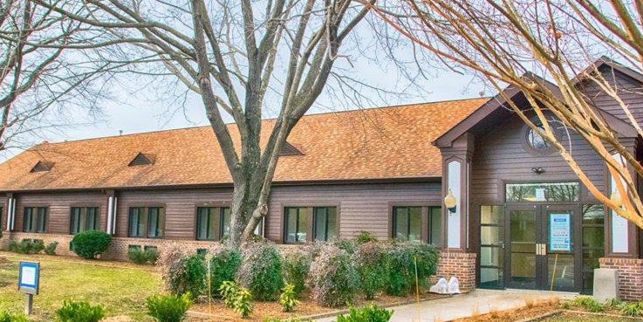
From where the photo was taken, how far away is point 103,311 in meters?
9.10

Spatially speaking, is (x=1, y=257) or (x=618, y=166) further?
(x=1, y=257)

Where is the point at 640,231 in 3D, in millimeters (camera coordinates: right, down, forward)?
(7807, 1728, 15738)

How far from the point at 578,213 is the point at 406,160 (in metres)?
6.09

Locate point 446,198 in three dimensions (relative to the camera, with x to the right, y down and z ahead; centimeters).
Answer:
(337, 101, 1737)

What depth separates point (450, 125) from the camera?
73.7ft

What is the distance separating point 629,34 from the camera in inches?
135

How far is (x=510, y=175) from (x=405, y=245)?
3879 mm

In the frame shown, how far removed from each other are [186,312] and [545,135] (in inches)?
326

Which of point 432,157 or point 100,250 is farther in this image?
point 100,250

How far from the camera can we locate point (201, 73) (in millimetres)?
15125

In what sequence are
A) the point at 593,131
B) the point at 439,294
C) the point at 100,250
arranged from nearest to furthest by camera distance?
the point at 593,131 < the point at 439,294 < the point at 100,250

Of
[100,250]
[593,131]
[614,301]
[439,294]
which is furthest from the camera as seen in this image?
[100,250]

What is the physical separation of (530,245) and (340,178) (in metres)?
6.77

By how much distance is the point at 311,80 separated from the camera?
1611cm

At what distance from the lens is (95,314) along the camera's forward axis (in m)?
8.75

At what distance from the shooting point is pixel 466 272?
1683 cm

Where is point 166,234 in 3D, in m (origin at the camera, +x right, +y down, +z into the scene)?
(-6.43, 3.03, 26.65)

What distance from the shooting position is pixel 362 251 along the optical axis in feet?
48.9

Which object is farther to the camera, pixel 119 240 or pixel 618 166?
pixel 119 240

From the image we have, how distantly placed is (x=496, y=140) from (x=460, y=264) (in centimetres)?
366

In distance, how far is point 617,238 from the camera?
15.2 m

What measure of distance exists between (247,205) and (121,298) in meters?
3.70
